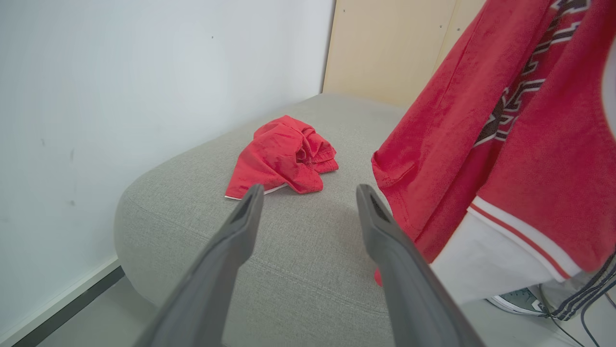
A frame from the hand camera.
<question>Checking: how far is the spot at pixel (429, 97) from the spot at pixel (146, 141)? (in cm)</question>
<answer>59.5</answer>
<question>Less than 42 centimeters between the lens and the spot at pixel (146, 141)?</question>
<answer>No</answer>
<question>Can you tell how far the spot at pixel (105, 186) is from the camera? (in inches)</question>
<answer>19.0</answer>
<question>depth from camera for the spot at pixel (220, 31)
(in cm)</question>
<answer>64.2</answer>
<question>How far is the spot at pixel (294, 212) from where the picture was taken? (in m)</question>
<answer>0.375</answer>
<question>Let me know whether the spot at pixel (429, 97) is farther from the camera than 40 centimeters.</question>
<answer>No</answer>
